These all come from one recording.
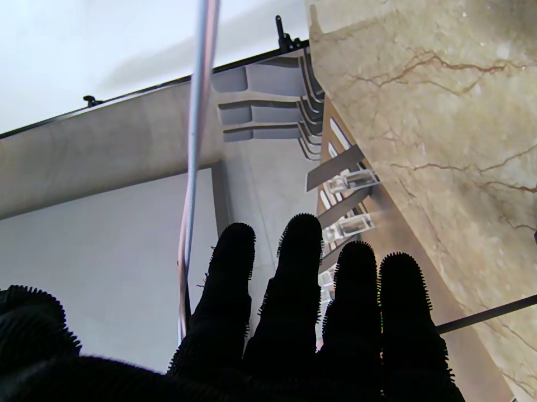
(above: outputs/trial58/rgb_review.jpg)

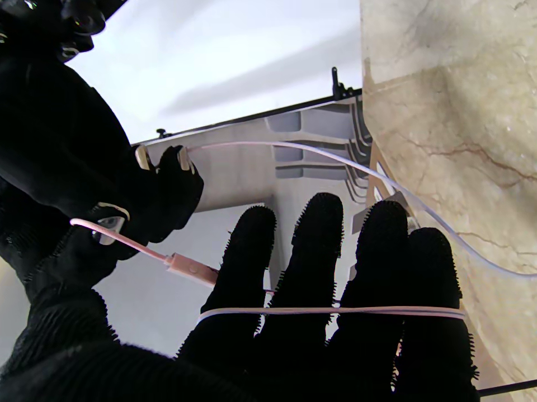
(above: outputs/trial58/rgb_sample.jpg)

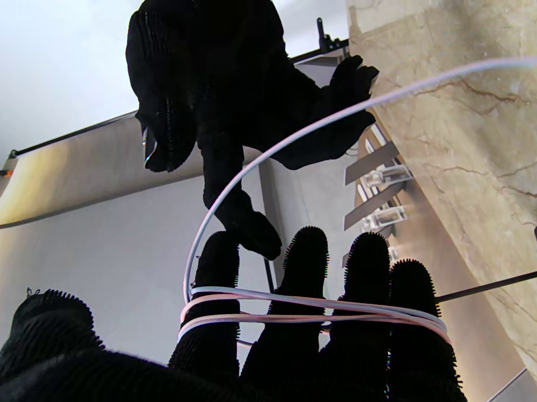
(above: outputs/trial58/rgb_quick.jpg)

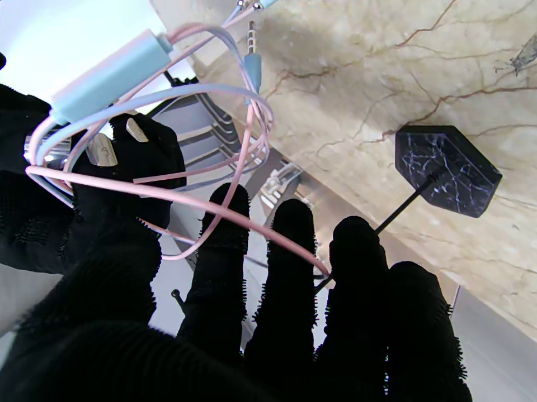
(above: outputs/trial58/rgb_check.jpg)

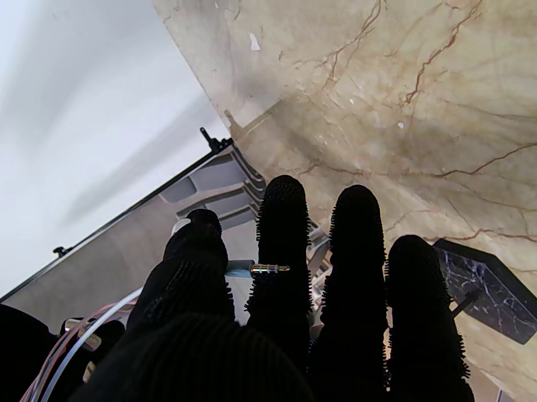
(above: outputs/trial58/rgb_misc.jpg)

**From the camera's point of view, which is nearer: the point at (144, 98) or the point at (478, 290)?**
the point at (478, 290)

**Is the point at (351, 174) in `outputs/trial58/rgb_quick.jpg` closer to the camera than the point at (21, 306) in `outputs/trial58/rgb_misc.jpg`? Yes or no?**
yes

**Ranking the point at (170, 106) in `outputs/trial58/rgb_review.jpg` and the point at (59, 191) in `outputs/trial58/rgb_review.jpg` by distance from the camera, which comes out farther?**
the point at (170, 106) in `outputs/trial58/rgb_review.jpg`

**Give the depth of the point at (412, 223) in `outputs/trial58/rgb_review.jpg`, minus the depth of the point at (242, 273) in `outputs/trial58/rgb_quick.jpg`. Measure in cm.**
-17.1 cm

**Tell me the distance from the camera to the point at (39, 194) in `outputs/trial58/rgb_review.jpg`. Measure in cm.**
73.5 cm

